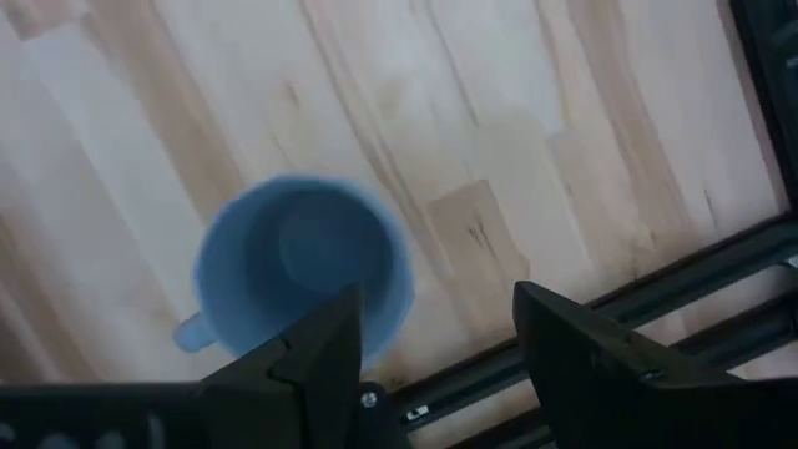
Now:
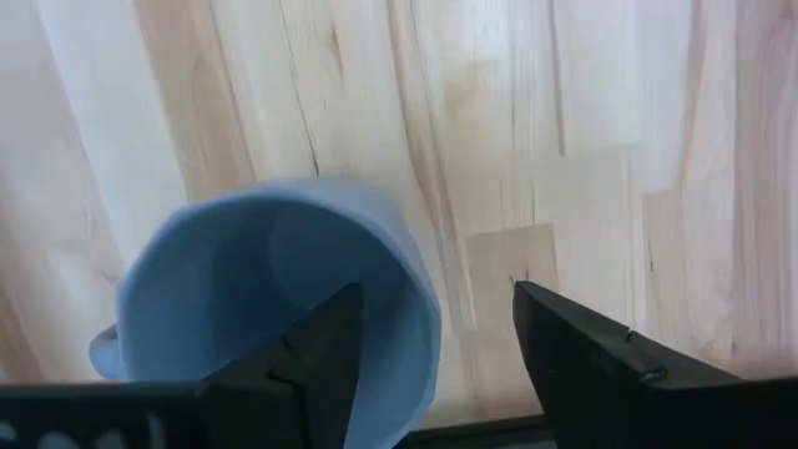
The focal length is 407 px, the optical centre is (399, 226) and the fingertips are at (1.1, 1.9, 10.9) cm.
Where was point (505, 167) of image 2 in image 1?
[438, 145]
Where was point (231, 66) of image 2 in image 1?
[219, 126]
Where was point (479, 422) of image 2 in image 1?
[479, 354]
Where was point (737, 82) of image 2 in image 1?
[582, 46]
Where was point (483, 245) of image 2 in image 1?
[439, 207]
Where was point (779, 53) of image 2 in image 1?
[604, 20]
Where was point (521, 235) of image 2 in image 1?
[466, 193]
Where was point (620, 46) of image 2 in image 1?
[492, 40]
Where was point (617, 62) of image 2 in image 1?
[494, 51]
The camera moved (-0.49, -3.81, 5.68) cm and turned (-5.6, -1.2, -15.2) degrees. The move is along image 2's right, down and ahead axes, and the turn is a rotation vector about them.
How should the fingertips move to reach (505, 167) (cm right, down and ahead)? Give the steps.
Same point in image 1: (438, 145)
Lens distortion: small
With the camera's turn undone = (438, 145) rotated by (5.6, 1.2, 15.2) degrees = (473, 118)
Shift in y = 118 - 167 = -49 px
Pixels from centre = 118 - 226 = -108 px
Depth = (focal length · move down - pixels from centre · move ahead) / shift = (407 · (-3.81) - (-108) · 5.68) / (-49) = (-1550.67 - (-613.44)) / (-49) = -937.23 / (-49) = 19.1 cm
Right of the camera = (x - centre x) · depth / focal length = (505 - 399) · 19.1 / 407 = 5.0 cm
Down from the camera = (y - centre y) · depth / focal length = (167 - 226) · 19.1 / 407 = -2.8 cm
Offset = (right, down, depth) - fingertips = (5.0, -2.8, 19.1) - (1.1, 1.9, 10.9) = (3.9, -4.7, 8.2) cm
Between the fingers? no
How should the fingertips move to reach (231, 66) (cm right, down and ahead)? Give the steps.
Same point in image 1: (219, 126)
Lens distortion: small
With the camera's turn undone = (219, 126) rotated by (5.6, 1.2, 15.2) degrees = (261, 40)
Shift in x = 261 - 231 = 30 px
Pixels from centre = 261 - 399 = -138 px
Depth = (focal length · move right - pixels from centre · move ahead) / shift = (407 · (-0.49) - (-138) · 5.68) / 30 = (-199.43 - (-783.84)) / 30 = 584.41 / 30 = 19.5 cm
Right of the camera = (x - centre x) · depth / focal length = (231 - 399) · 19.5 / 407 = -8.0 cm
Down from the camera = (y - centre y) · depth / focal length = (66 - 226) · 19.5 / 407 = -7.7 cm
Offset = (right, down, depth) - fingertips = (-8.0, -7.7, 19.5) - (1.1, 1.9, 10.9) = (-9.1, -9.6, 8.6) cm
Between the fingers? no
